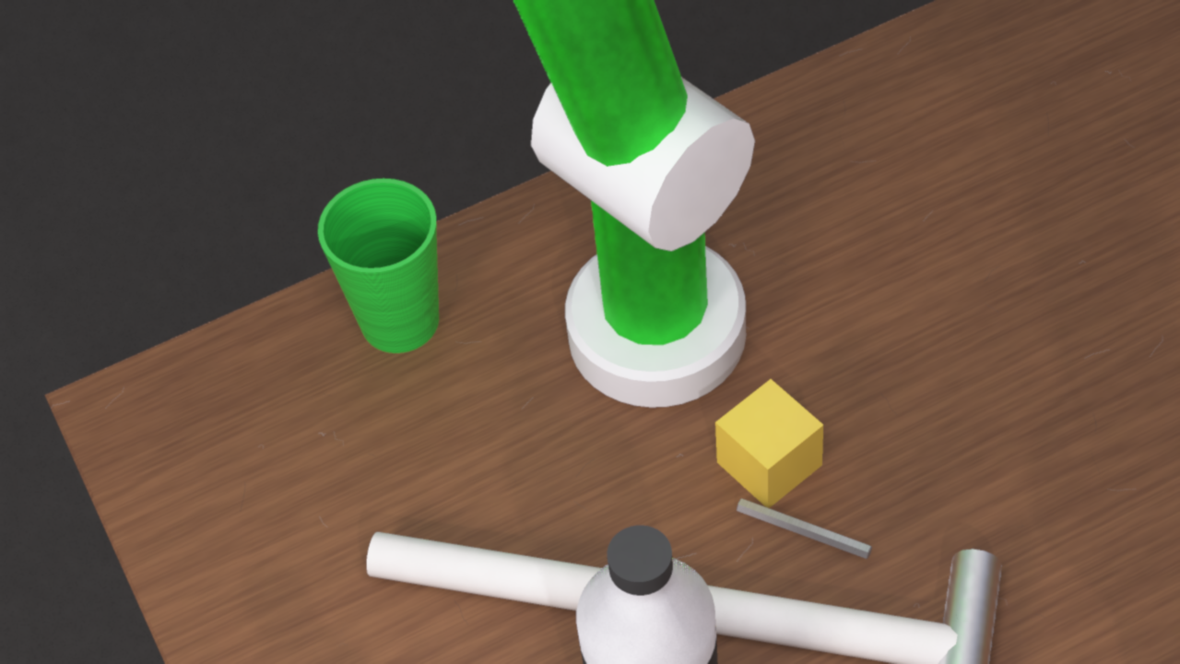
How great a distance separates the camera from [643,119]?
1101 mm

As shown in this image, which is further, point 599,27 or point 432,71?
point 432,71

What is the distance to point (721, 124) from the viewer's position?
3.715 ft

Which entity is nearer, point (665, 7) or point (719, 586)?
point (719, 586)

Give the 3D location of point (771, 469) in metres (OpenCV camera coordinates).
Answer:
(0.100, 0.076, 1.216)

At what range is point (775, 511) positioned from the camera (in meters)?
1.238

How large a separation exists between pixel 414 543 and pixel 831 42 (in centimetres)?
138.3

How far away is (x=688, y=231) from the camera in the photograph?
1.174 meters

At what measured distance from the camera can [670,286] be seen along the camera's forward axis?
1232 millimetres

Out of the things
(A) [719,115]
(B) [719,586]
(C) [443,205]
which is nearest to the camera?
(A) [719,115]

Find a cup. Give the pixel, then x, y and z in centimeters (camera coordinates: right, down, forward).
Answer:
(382, 240), at (-12.4, -5.5, 131.8)

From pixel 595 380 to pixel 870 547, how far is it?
0.628 ft

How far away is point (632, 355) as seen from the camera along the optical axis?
50.11 inches

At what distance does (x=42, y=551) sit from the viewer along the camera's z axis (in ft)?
7.103

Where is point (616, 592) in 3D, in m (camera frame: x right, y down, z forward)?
(0.012, 0.122, 1.028)

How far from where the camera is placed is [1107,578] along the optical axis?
120.7 cm

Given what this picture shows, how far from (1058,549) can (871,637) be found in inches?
5.04

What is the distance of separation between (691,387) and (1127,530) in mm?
258
